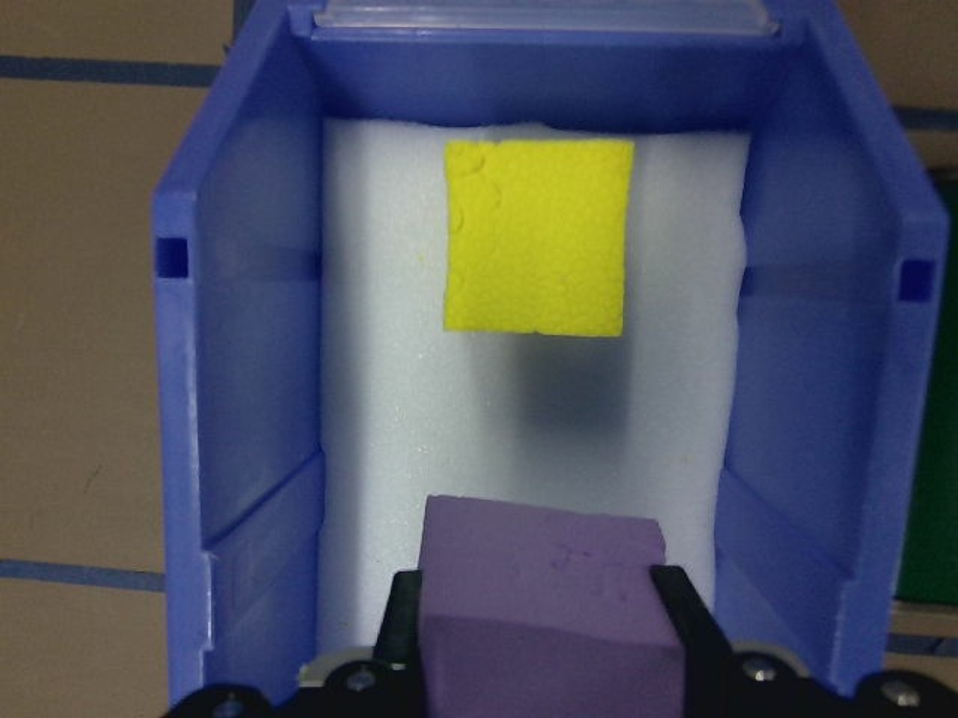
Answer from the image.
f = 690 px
Input: Of the yellow block at (536, 205) and the purple block at (544, 621), which has the smaller depth?
Output: purple block
Input: What's the grasp width for the yellow block at (536, 205), in centimetres?
Output: 5.4
